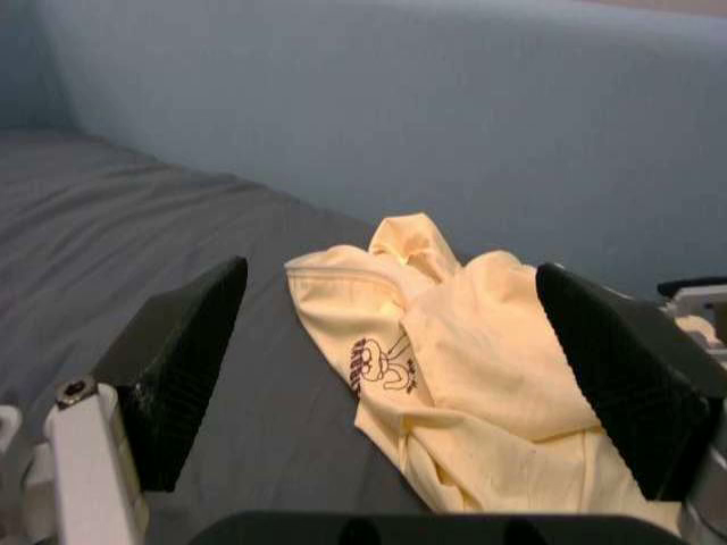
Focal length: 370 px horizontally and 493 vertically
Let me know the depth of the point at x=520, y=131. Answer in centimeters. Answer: 68.6 centimeters
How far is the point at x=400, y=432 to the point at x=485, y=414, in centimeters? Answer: 7.9 centimeters
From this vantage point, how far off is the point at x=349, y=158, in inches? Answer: 31.6 inches
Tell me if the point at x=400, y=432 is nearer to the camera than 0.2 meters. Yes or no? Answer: no
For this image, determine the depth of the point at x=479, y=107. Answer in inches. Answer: 27.5 inches
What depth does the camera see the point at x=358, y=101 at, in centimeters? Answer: 76.4 centimeters
